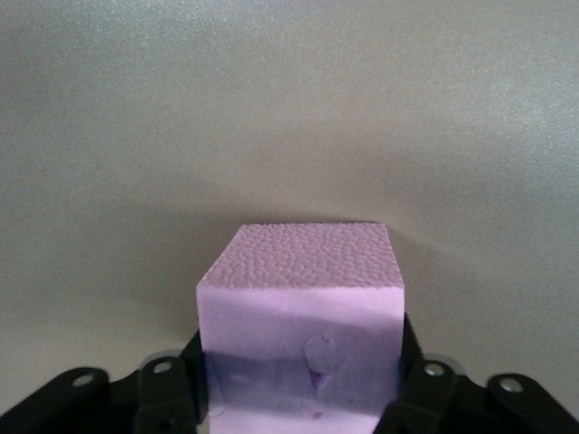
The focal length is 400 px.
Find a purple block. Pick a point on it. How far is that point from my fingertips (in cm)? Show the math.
Where the fingertips would meet: pixel (308, 341), depth ≈ 16.4 cm
Purple block: pixel (302, 300), depth ≈ 11.7 cm
Ahead = object depth − fingertip depth = 11.7 − 16.4 = -4.7 cm
Right of the fingertips ≈ 0.1 cm
Down from the fingertips ≈ -3.0 cm
Distance = √(ahead² + right² + down²) = √((-4.7)² + 0.1² + (-3.0)²) = 5.6 cm
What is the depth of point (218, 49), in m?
0.155
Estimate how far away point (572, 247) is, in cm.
17.3
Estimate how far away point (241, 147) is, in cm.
16.4
